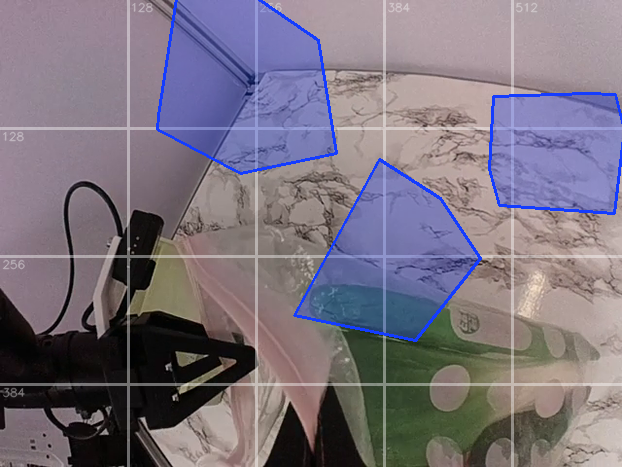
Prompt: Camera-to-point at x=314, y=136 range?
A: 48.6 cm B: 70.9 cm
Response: A

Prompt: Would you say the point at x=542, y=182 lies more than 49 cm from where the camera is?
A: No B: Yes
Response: A

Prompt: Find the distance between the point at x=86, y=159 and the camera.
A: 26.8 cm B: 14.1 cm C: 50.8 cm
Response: C

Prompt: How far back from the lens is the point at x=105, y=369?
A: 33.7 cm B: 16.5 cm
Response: B

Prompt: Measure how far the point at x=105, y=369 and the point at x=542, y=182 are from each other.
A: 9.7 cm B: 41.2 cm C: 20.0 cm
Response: B

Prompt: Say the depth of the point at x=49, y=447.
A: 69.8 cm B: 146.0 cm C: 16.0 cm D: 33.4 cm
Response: D

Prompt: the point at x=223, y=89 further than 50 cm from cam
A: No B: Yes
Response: B

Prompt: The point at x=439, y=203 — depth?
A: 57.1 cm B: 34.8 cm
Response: B

